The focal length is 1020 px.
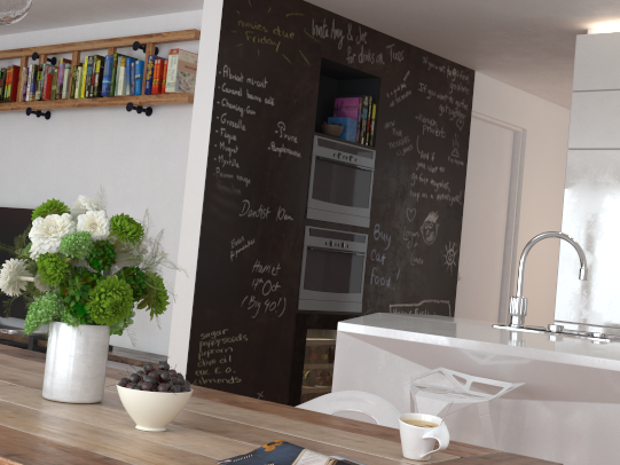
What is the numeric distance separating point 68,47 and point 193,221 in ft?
6.68

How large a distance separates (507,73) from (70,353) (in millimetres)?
5308

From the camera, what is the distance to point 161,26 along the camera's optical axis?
610 centimetres

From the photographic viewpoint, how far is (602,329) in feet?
17.2

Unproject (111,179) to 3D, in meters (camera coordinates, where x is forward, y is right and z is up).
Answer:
(6.27, -1.23, 0.33)

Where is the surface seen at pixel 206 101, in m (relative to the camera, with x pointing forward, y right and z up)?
(5.03, -0.51, 0.65)

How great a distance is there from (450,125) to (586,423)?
3629mm

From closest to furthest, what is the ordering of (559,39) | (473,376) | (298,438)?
(298,438), (473,376), (559,39)

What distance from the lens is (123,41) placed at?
6.08 m

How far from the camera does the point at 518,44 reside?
6.05 metres

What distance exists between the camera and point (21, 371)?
8.49 ft

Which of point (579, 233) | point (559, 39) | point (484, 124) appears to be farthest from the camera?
point (484, 124)

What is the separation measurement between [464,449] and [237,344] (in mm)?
3233

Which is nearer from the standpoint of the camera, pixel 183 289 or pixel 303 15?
pixel 183 289

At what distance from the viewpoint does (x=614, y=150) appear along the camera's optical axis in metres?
5.27

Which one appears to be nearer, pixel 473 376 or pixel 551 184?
pixel 473 376

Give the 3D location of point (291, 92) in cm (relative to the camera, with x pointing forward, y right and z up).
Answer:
(545, -10, 76)

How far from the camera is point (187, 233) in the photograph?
5033 millimetres

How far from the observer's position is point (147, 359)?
5.55 m

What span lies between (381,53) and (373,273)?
1318 mm

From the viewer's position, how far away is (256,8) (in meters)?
5.20

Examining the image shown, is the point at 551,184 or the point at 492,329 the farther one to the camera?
the point at 551,184

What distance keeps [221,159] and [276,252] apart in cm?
65
